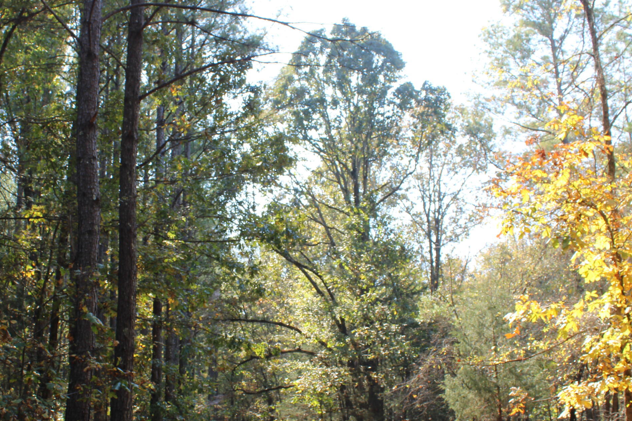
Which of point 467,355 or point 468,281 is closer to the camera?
point 467,355

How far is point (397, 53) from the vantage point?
2163 cm

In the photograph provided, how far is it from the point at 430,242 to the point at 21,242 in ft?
70.1

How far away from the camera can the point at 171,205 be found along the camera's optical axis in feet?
38.9

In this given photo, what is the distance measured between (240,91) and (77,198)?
580 centimetres

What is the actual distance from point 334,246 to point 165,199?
361 inches

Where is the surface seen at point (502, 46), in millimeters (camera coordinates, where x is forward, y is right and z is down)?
(18438, 5748, -5108)

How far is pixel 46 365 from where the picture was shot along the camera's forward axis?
18.1 feet

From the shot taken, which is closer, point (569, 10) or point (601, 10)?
point (569, 10)

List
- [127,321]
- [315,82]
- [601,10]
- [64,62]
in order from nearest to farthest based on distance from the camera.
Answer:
[127,321]
[64,62]
[601,10]
[315,82]

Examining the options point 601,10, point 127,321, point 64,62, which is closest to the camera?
point 127,321

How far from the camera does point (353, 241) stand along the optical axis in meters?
18.5

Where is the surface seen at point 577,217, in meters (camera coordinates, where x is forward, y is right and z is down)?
(6.04, 2.68, 0.09)

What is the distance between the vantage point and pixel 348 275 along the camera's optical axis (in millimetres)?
18153

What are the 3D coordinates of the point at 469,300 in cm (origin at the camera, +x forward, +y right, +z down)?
(1342, 362, 218)

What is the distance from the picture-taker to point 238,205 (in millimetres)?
12573

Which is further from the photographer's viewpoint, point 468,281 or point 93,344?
point 468,281

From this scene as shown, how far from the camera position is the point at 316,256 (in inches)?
823

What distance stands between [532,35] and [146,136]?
12255 mm

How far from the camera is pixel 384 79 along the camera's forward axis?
21504 mm

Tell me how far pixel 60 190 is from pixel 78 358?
12.7ft

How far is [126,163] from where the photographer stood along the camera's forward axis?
27.7ft

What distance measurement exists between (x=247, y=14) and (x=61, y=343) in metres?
5.32
